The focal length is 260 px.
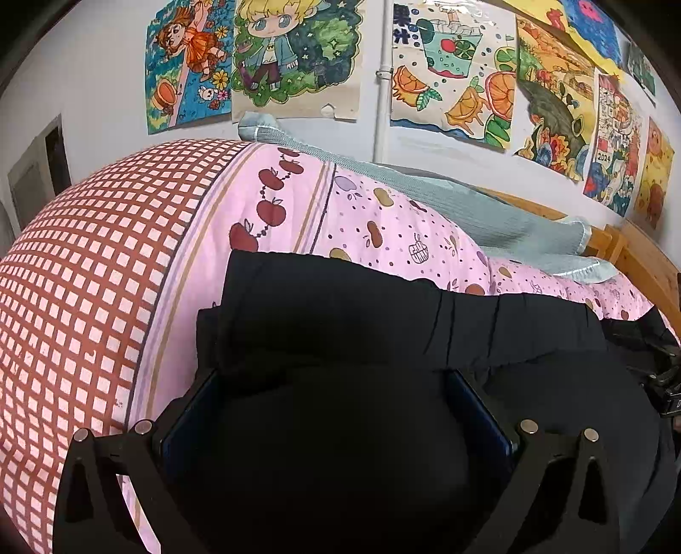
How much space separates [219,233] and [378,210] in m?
0.12

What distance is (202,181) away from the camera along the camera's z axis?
12.1 cm

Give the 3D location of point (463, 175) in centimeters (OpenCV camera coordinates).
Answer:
(26.5, -25.3, 46.1)

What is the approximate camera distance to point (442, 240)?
0.22m

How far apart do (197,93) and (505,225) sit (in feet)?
2.18

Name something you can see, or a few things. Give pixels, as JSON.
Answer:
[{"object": "large black garment", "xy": [383, 324]}]

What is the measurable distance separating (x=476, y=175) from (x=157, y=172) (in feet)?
1.82

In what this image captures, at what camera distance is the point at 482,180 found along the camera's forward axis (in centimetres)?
46.0

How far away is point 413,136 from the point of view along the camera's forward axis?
0.43 meters

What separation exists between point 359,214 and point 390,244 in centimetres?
3.1

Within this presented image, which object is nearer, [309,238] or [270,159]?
[309,238]

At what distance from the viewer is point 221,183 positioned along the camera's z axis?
12.7 centimetres

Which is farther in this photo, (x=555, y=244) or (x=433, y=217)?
(x=555, y=244)

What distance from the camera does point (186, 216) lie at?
106 mm

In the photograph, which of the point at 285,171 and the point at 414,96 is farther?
the point at 414,96

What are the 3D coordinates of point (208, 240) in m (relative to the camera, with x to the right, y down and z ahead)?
(-0.059, -0.026, 0.109)

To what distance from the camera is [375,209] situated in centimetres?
19.1

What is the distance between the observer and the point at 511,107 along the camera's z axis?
1.114ft
